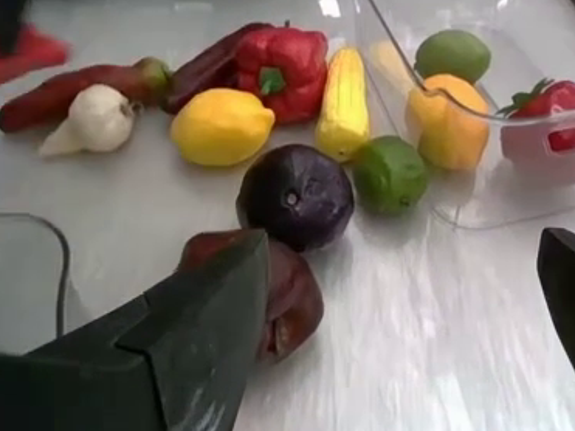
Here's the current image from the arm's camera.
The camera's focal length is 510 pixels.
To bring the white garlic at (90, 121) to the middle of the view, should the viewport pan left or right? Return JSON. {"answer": "left"}
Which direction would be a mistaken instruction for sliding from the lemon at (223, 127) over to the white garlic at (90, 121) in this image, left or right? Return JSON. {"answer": "right"}
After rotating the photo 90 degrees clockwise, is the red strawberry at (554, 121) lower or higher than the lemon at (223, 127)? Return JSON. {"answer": "lower"}
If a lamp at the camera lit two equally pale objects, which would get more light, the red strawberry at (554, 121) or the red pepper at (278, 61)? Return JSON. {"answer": "the red strawberry"}
